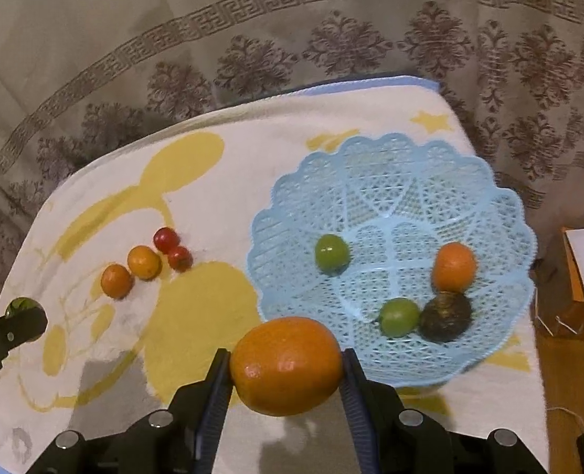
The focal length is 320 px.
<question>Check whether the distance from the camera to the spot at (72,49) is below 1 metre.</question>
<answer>Yes</answer>
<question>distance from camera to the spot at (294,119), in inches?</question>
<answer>16.6 inches</answer>
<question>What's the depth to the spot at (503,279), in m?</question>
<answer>0.196 metres</answer>
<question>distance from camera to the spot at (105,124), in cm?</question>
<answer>57.0 centimetres</answer>
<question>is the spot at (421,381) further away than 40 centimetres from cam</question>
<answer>No</answer>
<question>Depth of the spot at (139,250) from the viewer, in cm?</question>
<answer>33.5 centimetres</answer>
